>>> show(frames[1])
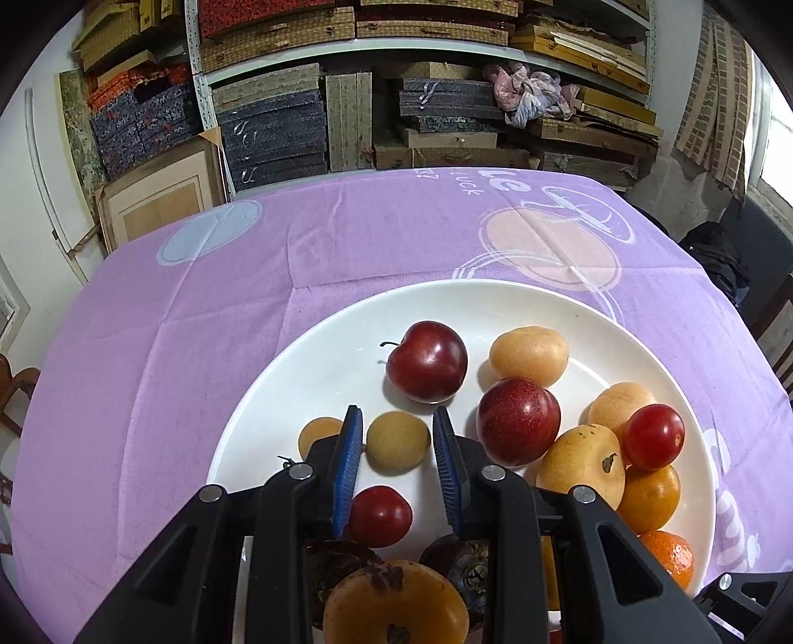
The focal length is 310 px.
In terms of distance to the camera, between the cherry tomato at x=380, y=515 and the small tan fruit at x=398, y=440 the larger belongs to the small tan fruit.
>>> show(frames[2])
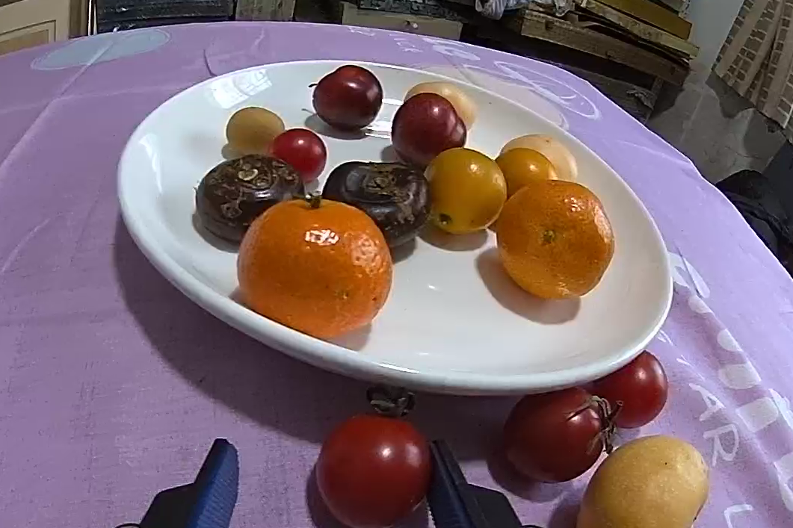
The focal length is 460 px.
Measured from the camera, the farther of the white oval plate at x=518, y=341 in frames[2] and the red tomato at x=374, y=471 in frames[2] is the white oval plate.
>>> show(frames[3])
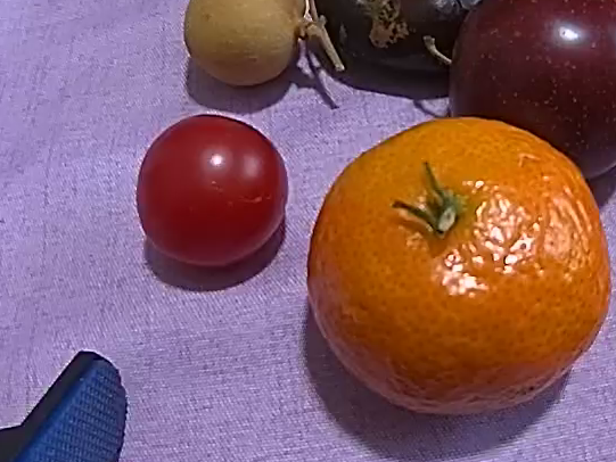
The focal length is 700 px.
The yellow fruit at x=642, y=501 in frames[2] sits 0.09m from the camera.
